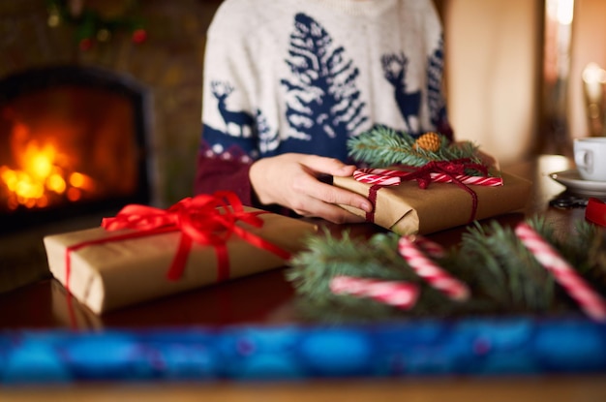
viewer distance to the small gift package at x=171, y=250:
70.5 cm.
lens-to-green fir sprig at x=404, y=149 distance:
93.0 cm.
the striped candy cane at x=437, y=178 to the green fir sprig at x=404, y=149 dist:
6.3 cm.
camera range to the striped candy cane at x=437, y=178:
88.5 cm.
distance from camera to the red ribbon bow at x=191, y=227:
72.3 cm.
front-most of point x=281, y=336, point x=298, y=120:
Point x=281, y=336.
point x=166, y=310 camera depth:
67.5 cm.
